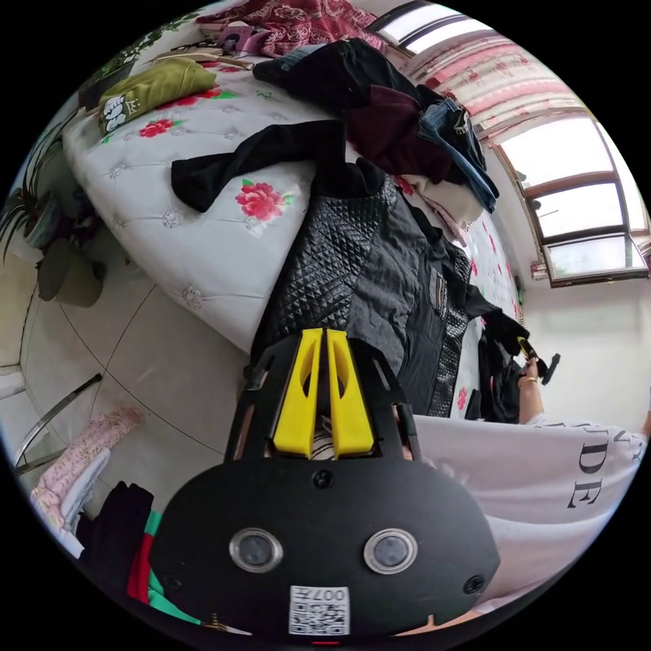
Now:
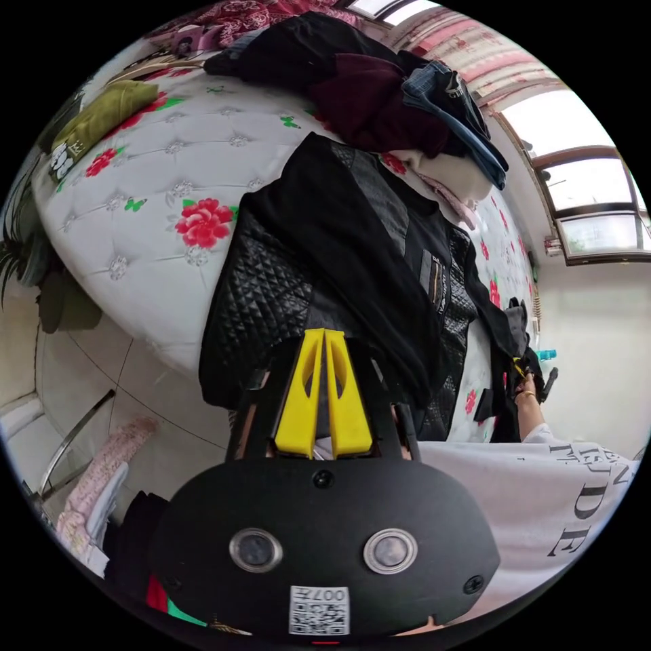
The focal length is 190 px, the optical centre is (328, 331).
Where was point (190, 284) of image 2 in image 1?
[245, 245]
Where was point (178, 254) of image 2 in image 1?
[237, 219]
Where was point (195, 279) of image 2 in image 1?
[250, 242]
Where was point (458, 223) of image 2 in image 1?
[453, 241]
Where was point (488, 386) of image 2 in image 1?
[477, 388]
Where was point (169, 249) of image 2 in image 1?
[229, 213]
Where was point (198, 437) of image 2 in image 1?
[184, 434]
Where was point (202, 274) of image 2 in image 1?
[257, 240]
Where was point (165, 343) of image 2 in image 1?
[211, 292]
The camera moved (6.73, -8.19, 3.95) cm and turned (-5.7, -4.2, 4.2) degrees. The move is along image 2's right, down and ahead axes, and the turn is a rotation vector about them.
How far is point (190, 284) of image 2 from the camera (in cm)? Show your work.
Same point in image 1: (245, 245)
Lens distortion: too large to triangulate
Depth by eye ≈ 20.9 cm
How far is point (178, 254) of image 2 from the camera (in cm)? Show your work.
Same point in image 1: (237, 219)
Lens distortion: too large to triangulate
Depth by eye ≈ 20.0 cm
